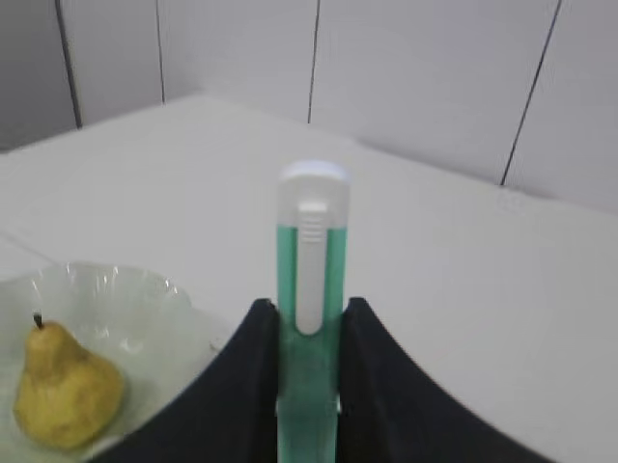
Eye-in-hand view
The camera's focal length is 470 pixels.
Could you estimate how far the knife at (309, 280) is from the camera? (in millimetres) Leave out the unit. 100
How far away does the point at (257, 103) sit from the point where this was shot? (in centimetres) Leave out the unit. 106.6
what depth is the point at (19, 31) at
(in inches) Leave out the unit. 48.6
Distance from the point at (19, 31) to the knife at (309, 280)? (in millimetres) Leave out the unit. 1446
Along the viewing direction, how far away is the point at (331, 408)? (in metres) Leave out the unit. 0.112
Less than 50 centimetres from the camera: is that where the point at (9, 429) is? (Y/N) Y
